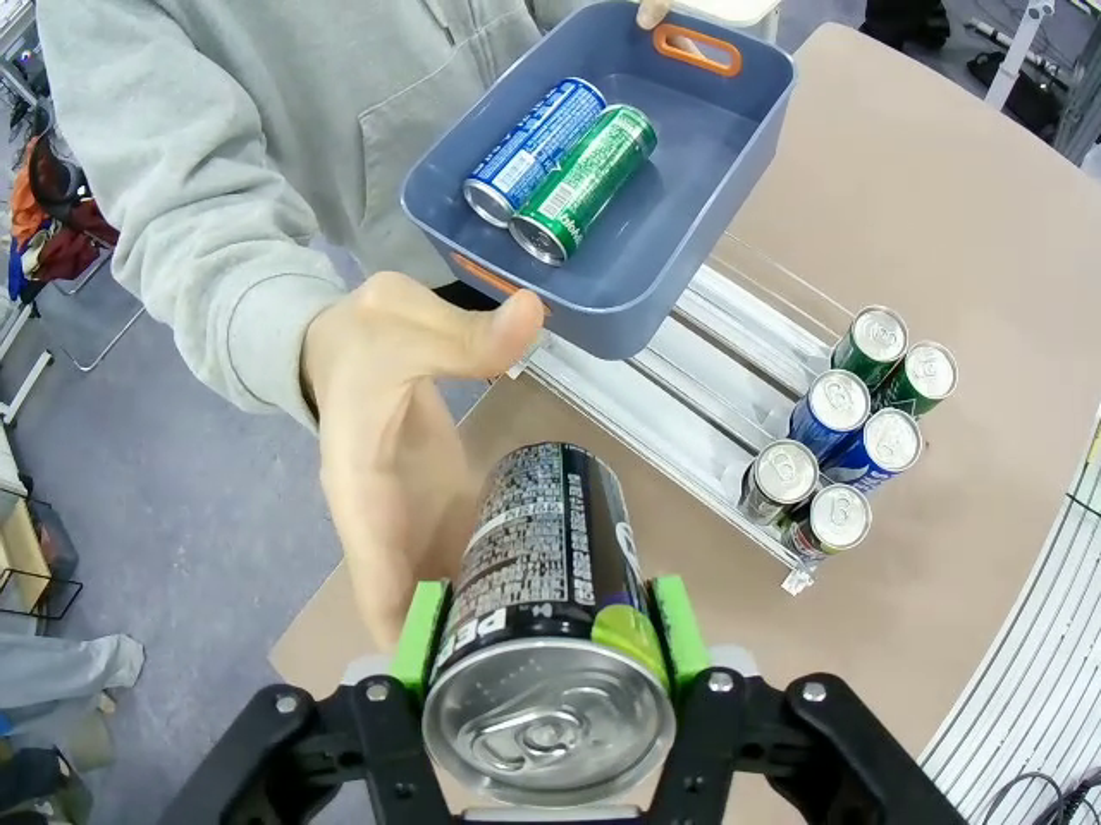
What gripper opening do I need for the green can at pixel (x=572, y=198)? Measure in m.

Roughly 0.046 metres

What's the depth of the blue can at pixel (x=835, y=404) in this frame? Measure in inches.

Roughly 17.9 inches

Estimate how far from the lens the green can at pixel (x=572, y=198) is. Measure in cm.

Roughly 43.2 centimetres

